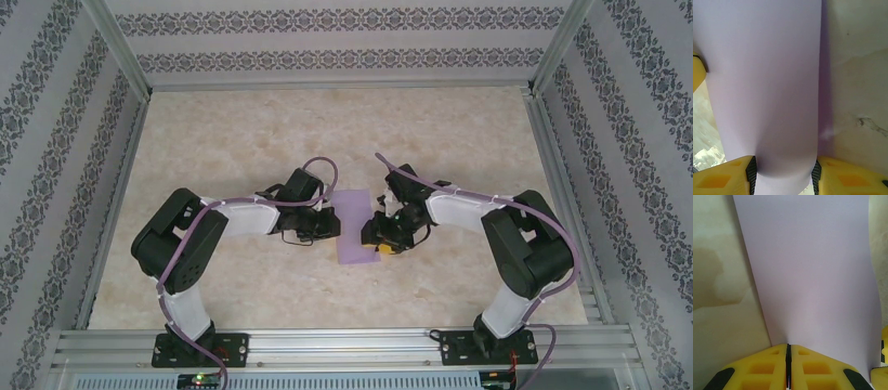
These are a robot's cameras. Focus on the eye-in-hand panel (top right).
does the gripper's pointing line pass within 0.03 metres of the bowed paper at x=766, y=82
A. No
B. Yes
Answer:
A.
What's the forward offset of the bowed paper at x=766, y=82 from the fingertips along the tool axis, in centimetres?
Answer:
1.3 centimetres
